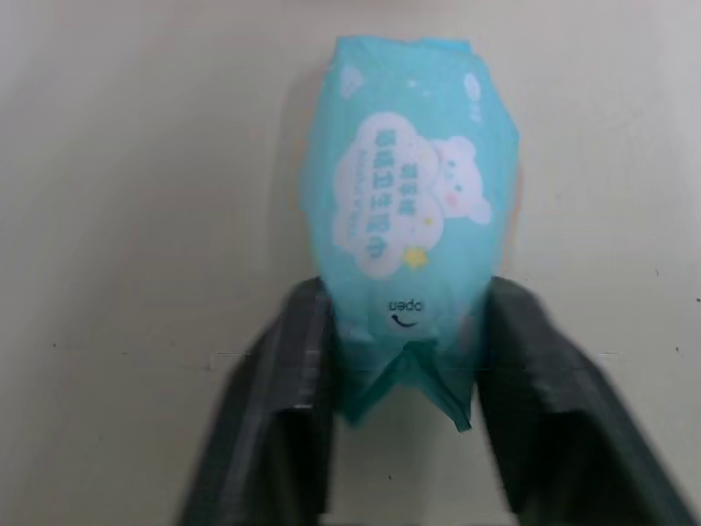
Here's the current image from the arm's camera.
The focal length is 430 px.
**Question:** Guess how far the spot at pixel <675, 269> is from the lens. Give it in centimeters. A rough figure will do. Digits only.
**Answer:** 11

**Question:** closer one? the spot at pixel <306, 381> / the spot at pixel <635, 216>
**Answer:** spot at pixel <306, 381>

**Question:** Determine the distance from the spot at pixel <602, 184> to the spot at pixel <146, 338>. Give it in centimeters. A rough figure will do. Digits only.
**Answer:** 13

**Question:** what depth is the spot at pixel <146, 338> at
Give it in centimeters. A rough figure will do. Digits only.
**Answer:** 11

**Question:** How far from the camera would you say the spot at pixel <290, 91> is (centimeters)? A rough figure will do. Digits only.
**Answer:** 14

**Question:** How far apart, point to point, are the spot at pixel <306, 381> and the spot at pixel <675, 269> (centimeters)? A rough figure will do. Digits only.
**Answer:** 10

